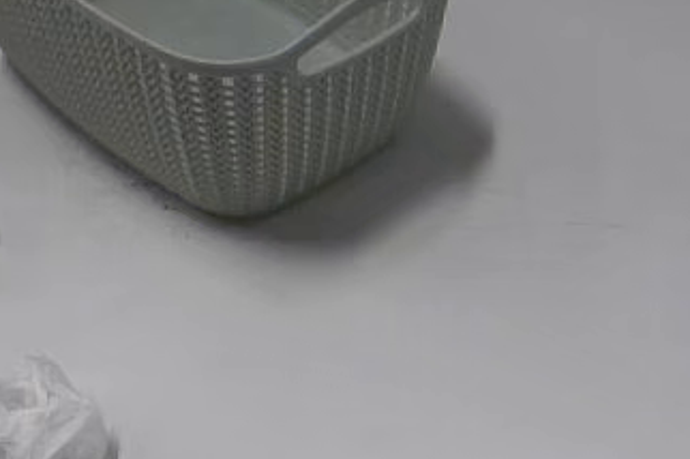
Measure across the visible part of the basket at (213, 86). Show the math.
Real span ~ 18.6 cm
Edges: (7, 60), (431, 60)
Apparent span = 431 - 7 = 424 px
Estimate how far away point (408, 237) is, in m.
0.45
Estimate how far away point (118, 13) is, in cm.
51.7
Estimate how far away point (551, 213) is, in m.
0.47
